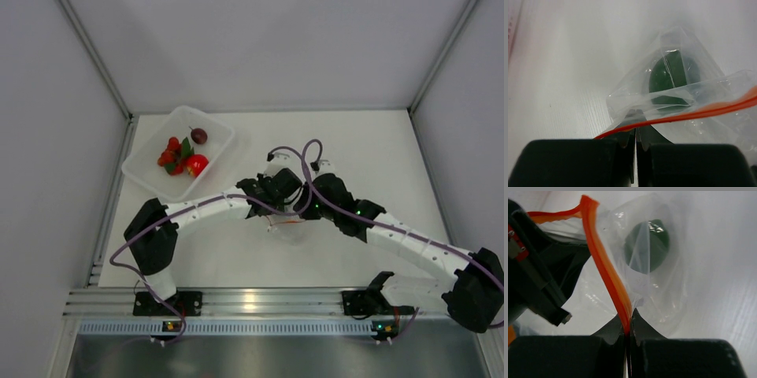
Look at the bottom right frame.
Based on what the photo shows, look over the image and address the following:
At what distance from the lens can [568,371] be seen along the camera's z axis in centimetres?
2.9

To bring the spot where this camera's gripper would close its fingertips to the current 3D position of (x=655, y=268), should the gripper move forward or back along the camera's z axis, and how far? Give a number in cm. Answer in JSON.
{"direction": "forward", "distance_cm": 11.8}

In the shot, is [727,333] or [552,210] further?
[552,210]

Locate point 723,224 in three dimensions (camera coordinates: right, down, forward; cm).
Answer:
(13.2, -8.9, 22.0)

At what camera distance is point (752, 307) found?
0.21 m

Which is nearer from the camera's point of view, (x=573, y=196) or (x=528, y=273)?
(x=528, y=273)

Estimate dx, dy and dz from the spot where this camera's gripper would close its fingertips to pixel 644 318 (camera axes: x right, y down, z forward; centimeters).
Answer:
(2.5, 3.9, 13.1)

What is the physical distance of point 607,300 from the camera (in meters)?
0.31

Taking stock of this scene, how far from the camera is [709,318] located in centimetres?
23.4

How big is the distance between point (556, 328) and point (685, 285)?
1.057 feet

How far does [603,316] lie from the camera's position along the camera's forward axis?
31.6 cm

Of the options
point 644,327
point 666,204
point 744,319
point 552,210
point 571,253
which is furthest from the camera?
point 552,210

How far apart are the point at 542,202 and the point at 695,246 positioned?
14.58 inches

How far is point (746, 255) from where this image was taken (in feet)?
0.69

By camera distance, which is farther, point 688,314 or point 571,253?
point 688,314

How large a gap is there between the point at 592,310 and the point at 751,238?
11.78 inches

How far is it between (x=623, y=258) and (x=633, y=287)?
0.06 m

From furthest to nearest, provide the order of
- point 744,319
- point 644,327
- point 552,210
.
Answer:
point 552,210, point 744,319, point 644,327

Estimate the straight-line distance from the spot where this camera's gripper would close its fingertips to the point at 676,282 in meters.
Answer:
0.13

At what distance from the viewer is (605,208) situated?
11.77 inches

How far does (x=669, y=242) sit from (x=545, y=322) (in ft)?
1.18

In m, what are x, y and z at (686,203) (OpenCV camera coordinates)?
(0.086, -0.130, 0.238)

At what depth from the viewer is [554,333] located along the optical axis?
1.249 feet

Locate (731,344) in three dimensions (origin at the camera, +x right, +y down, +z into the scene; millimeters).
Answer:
(147, 87, 224)

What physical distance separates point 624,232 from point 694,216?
0.401ft

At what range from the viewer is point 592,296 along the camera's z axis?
32.5cm

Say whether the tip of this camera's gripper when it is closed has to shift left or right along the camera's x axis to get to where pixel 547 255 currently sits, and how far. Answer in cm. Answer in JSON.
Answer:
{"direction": "left", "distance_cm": 6.5}
